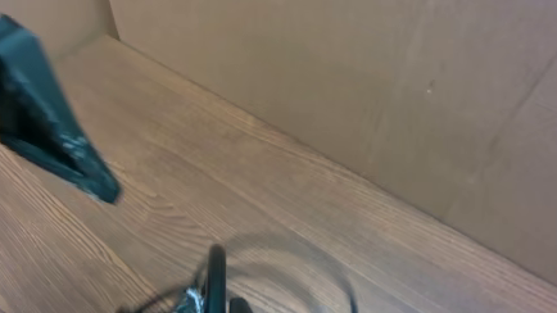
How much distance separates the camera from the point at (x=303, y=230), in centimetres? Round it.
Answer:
About 69 cm.
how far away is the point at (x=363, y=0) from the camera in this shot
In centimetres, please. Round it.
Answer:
It's about 55 cm away.
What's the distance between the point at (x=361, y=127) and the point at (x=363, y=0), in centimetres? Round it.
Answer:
Best guess: 21 cm.
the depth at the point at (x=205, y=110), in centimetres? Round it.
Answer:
The camera is 86 cm from the point at (x=205, y=110).
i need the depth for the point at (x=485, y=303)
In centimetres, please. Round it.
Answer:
It's 63 cm away.
